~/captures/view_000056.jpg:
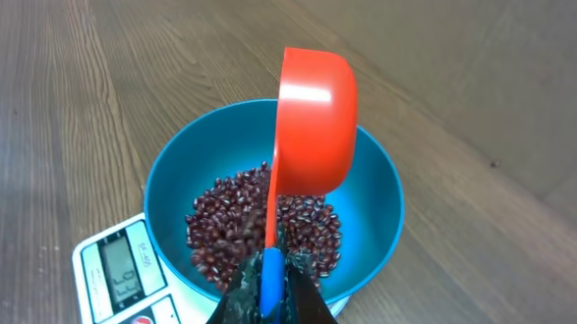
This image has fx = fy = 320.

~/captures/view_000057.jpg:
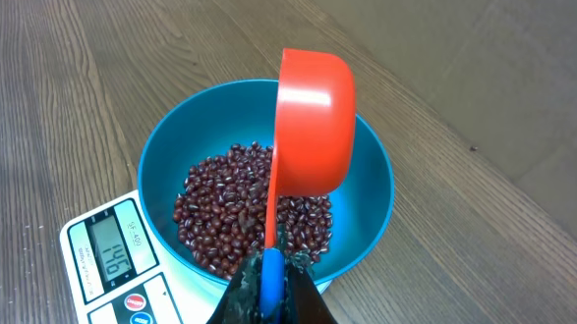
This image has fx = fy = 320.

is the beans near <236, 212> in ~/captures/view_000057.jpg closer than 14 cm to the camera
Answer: no
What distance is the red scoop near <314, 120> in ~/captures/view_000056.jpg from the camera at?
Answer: Along the camera's viewing axis, the red scoop near <314, 120> in ~/captures/view_000056.jpg is 10.9 cm out.
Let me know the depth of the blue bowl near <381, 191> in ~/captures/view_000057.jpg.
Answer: From where the picture was taken, the blue bowl near <381, 191> in ~/captures/view_000057.jpg is about 22.0 cm away.
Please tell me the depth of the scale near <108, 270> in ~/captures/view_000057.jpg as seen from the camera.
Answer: In camera coordinates, the scale near <108, 270> in ~/captures/view_000057.jpg has a depth of 24.1 cm.
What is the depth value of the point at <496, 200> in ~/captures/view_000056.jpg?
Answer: Seen from the camera, the point at <496, 200> in ~/captures/view_000056.jpg lies at a depth of 34.7 cm.
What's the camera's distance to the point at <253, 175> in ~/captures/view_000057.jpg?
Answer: Along the camera's viewing axis, the point at <253, 175> in ~/captures/view_000057.jpg is 26.5 cm out.
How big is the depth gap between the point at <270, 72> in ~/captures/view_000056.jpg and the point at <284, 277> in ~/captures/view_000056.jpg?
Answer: Seen from the camera, the point at <270, 72> in ~/captures/view_000056.jpg lies further off than the point at <284, 277> in ~/captures/view_000056.jpg by about 40.1 cm.
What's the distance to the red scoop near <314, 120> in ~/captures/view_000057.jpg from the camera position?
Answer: The red scoop near <314, 120> in ~/captures/view_000057.jpg has a depth from the camera of 10.8 cm.
